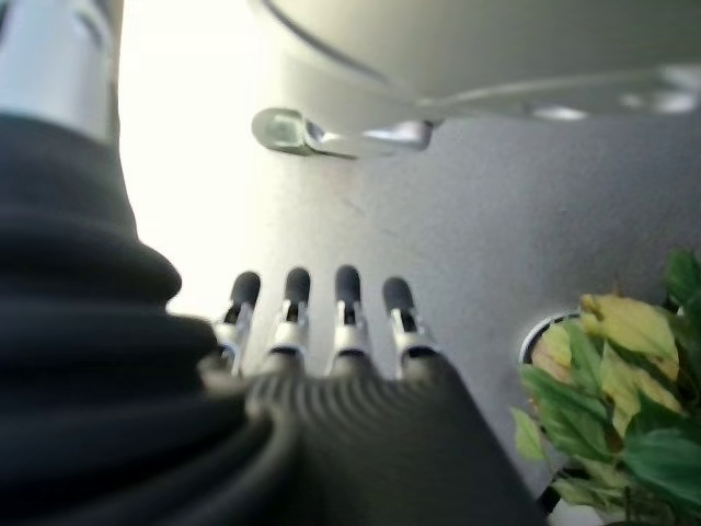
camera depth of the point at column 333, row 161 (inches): 20.6
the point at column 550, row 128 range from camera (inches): 20.9
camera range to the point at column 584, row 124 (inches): 21.0
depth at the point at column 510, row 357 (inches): 25.9
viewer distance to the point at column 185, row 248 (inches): 21.3
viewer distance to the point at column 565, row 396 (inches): 17.6
